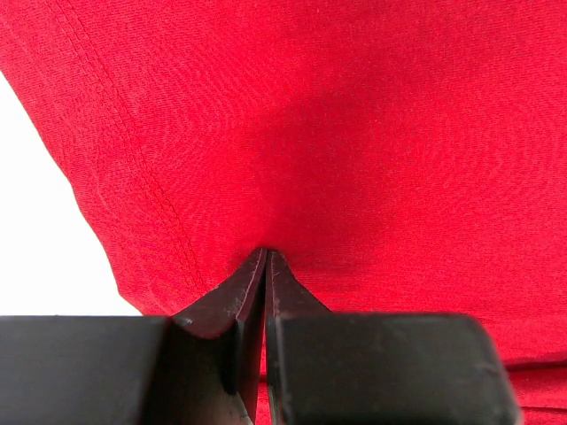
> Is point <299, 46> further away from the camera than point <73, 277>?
No.
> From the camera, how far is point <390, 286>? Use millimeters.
Its depth is about 148 millimetres.
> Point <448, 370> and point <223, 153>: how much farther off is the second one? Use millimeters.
My estimate is 94 millimetres.
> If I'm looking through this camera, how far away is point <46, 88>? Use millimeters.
Roughly 121 millimetres.
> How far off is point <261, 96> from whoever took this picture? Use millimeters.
That's 115 millimetres.
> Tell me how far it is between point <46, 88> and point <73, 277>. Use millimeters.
Roughly 90 millimetres in a straight line.
